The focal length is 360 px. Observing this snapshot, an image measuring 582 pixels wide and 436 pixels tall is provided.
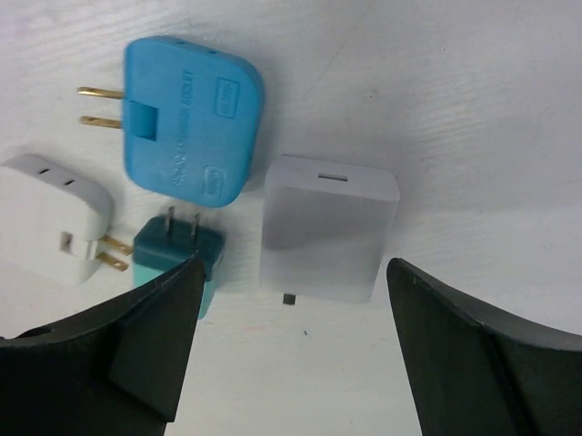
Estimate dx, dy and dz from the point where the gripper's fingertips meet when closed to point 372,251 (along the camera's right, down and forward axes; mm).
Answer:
(32, -6, 0)

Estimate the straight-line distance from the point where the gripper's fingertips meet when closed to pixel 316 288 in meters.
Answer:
0.02

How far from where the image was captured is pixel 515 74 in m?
0.14

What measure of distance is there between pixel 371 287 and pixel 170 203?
10.9cm

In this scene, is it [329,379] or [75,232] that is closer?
[75,232]

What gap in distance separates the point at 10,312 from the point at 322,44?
26.9 cm

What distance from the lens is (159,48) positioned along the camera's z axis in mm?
131

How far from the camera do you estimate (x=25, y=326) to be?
252 millimetres

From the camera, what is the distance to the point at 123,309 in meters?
0.09

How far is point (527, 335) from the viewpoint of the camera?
0.225ft

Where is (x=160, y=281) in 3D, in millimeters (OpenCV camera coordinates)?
(-44, 19, 115)

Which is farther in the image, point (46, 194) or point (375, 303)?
point (375, 303)

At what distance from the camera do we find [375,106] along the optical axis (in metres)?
0.15

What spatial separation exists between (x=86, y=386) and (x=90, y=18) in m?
0.14

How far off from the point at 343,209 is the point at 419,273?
0.125 feet

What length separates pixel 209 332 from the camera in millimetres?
234

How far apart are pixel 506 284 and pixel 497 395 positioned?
0.467ft

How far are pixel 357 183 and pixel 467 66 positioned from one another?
0.06 m

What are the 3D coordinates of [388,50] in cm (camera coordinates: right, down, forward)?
(3.5, -6.7, 13.7)

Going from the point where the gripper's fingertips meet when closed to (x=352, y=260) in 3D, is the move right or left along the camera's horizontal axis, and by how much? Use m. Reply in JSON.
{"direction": "right", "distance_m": 0.024}

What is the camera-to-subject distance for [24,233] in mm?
186

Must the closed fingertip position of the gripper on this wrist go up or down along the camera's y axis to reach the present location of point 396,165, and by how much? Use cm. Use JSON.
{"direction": "up", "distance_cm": 4.4}

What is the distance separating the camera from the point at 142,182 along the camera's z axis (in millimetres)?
161

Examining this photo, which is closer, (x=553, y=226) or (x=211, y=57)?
(x=211, y=57)

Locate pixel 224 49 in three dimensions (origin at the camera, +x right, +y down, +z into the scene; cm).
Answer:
(-3.0, -7.0, 14.3)

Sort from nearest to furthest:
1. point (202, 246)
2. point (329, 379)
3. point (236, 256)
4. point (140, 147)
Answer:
point (140, 147) < point (202, 246) < point (236, 256) < point (329, 379)

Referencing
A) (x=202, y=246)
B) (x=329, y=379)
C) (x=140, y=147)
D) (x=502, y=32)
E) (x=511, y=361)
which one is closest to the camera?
(x=511, y=361)
